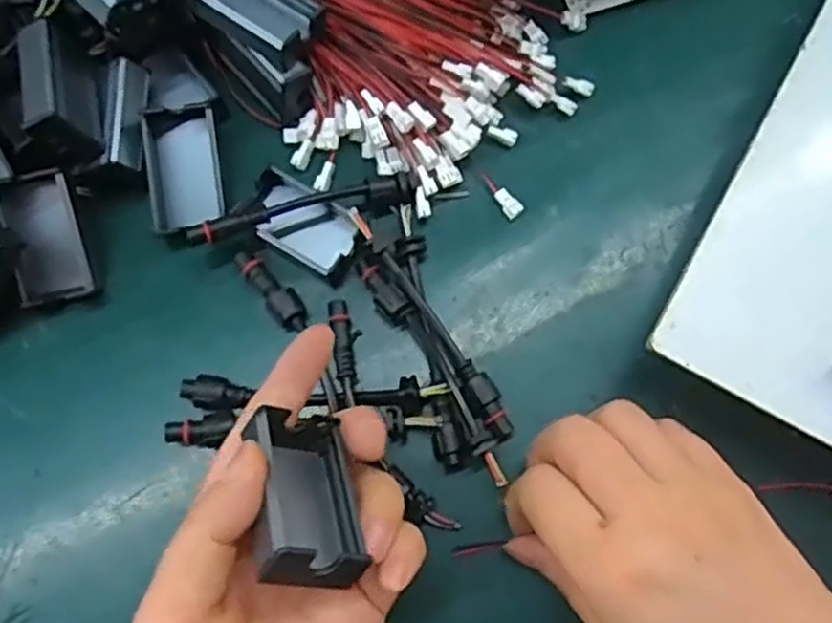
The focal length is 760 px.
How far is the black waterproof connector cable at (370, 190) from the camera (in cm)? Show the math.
Edge pixels: (186, 232), (413, 186)
True span ≈ 9.7 cm
Apparent span = √((413 − 186)² + (232 − 186)²) = 232 px
Depth = focal length × true span ÷ apparent span = 760 × 9.7 ÷ 232 = 31.8 cm
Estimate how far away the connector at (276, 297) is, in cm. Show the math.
Edge pixels: (240, 252), (303, 330)
True span ≈ 4.2 cm
Apparent span = √((303 − 240)² + (330 − 252)²) = 100 px
Depth = focal length × true span ÷ apparent span = 760 × 4.2 ÷ 100 = 31.9 cm
